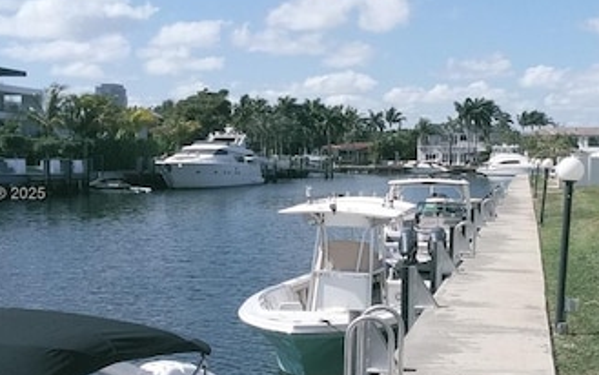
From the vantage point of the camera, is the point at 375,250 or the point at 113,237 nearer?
the point at 375,250

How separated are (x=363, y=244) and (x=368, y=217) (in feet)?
1.65

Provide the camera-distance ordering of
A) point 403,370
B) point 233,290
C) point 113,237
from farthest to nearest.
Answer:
point 113,237 > point 233,290 > point 403,370

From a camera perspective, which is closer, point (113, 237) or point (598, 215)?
point (598, 215)

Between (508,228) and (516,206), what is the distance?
1218 cm

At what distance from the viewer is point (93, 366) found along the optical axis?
15.3 ft

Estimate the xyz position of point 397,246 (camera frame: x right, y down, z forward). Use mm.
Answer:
(1955, 1178, 18262)

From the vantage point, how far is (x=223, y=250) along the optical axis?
33442 millimetres

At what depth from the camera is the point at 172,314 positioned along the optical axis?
20.3m

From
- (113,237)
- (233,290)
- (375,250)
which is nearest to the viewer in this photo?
(375,250)

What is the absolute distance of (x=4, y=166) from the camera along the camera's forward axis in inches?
2842

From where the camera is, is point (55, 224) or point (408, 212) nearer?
point (408, 212)

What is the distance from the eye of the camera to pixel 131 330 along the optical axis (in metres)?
5.27

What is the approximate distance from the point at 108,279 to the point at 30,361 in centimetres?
2227

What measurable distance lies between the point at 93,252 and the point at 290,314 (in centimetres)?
2161

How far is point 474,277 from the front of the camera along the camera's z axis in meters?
16.5

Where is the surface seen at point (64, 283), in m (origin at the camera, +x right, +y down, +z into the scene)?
(-6.44, 2.65, 26.33)

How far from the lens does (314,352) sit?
511 inches

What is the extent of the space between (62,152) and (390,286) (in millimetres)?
68564

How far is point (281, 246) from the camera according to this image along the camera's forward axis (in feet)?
111

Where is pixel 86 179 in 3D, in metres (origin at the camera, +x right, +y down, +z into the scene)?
(-17.63, -0.67, 79.38)

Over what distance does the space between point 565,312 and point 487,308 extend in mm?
1919

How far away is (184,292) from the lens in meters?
23.4
